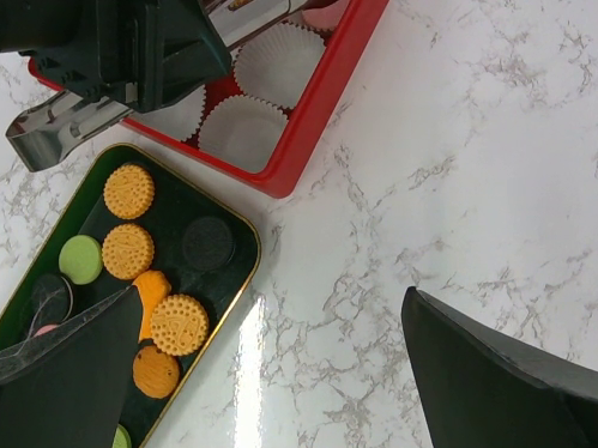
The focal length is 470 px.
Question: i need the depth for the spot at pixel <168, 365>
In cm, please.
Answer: 37.1

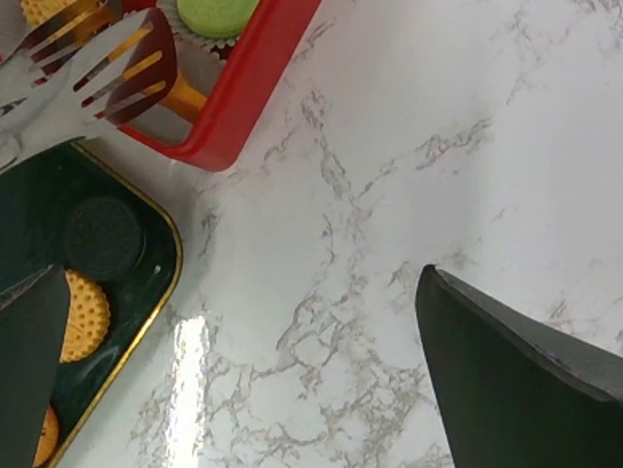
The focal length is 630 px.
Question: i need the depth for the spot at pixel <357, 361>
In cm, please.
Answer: 31.2

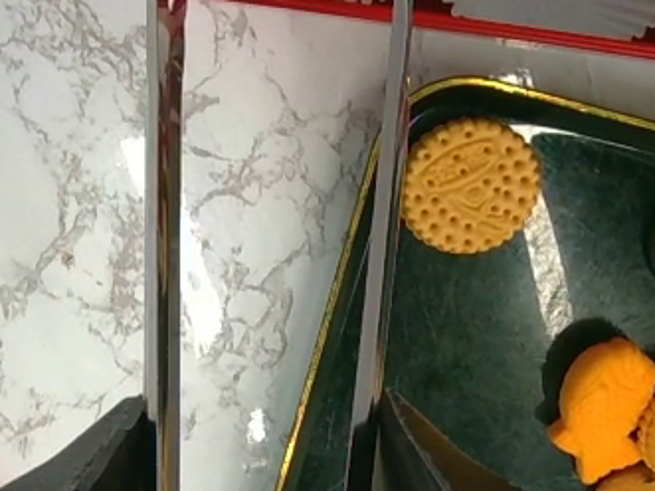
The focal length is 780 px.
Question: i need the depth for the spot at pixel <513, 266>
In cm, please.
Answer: 29.5

